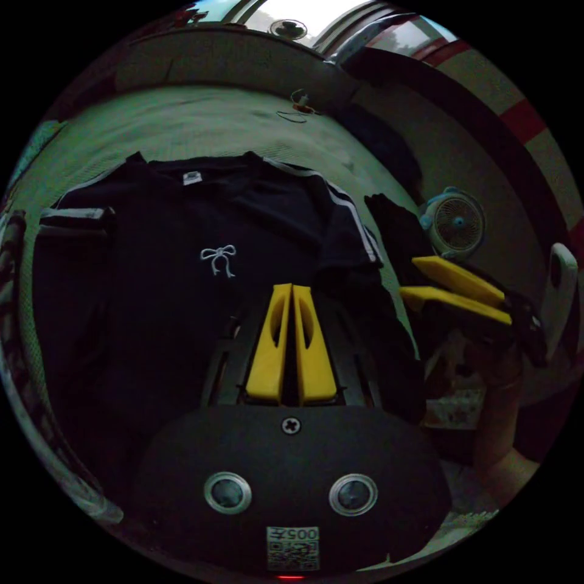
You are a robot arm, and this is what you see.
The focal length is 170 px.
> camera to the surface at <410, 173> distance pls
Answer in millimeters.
788
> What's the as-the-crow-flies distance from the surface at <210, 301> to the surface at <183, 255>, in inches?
2.5
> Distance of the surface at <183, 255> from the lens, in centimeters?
16.8
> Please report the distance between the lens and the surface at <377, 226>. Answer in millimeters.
376
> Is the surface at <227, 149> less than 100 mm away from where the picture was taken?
no
